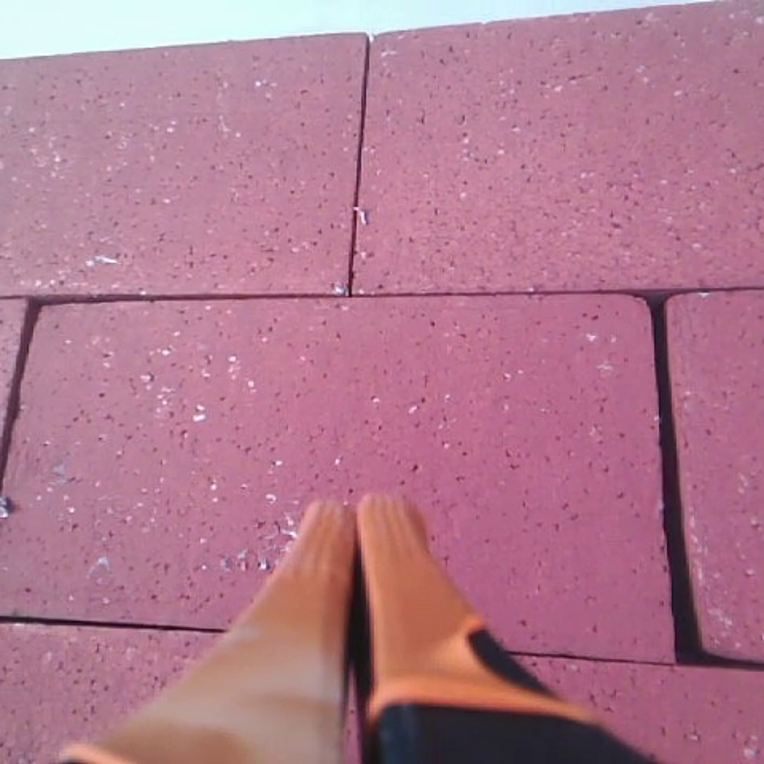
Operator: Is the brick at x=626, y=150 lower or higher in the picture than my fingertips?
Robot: In the picture, the brick at x=626, y=150 appears higher than the fingertips.
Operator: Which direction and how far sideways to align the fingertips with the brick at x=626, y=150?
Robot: Around 0.099 m right.
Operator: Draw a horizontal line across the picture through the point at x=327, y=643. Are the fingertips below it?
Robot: No.
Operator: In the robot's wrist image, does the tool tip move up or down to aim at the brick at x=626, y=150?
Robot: Up from the camera's view.
